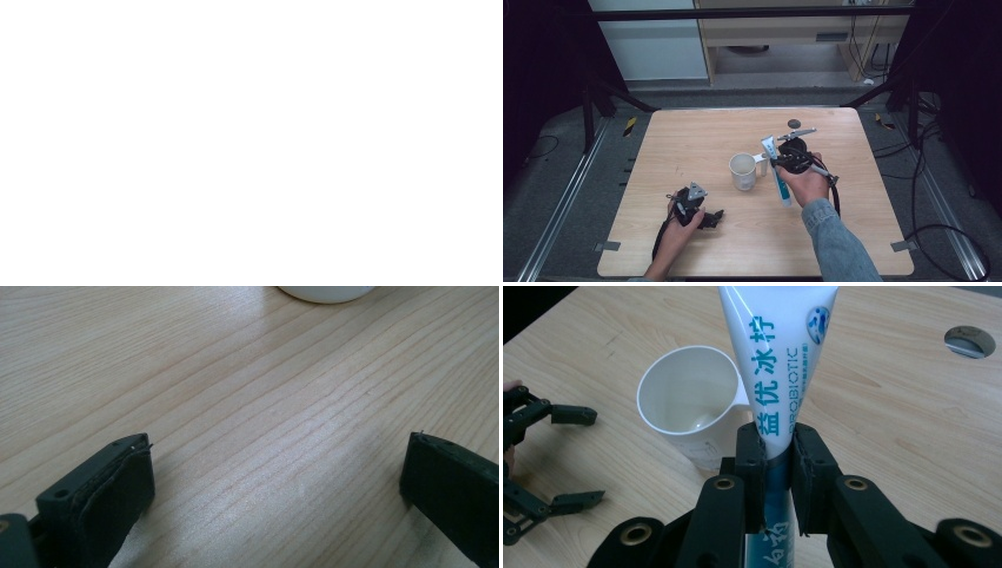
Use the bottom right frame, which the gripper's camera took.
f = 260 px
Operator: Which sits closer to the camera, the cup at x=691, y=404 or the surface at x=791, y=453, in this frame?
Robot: the surface at x=791, y=453
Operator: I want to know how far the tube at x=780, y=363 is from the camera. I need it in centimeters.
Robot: 7.7 cm
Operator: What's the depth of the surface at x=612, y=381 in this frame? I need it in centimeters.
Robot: 31.7 cm
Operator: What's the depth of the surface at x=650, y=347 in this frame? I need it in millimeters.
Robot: 337 mm
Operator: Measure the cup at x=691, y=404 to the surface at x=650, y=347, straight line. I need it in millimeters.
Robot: 142 mm
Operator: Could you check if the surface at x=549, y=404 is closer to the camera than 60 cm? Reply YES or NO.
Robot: YES
